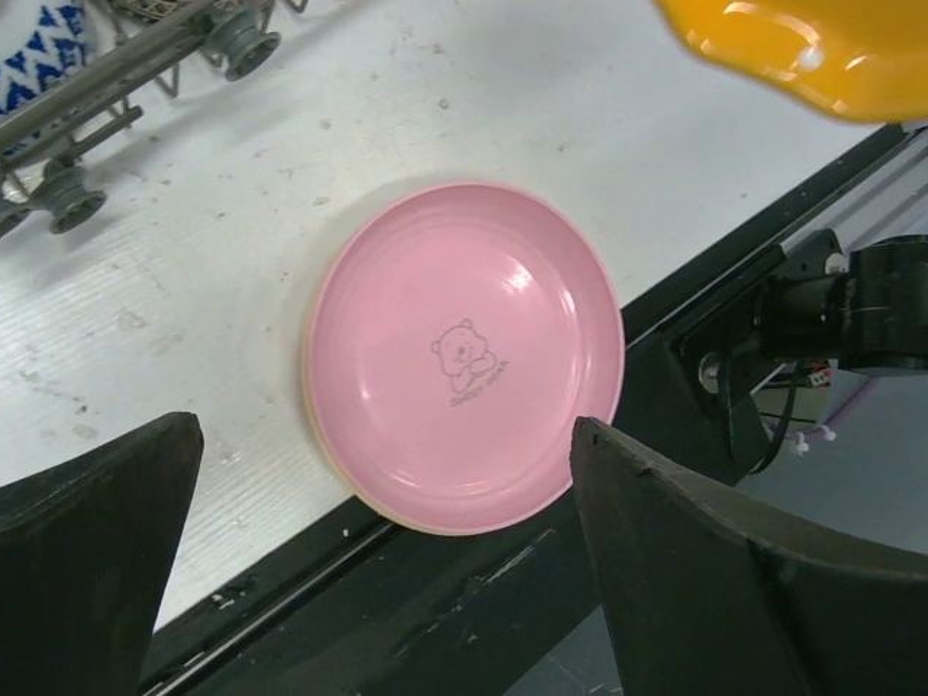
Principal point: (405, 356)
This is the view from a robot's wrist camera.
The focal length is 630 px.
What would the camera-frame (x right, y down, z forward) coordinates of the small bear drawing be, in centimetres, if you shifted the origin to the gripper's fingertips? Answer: (4.2, -1.5, 23.3)
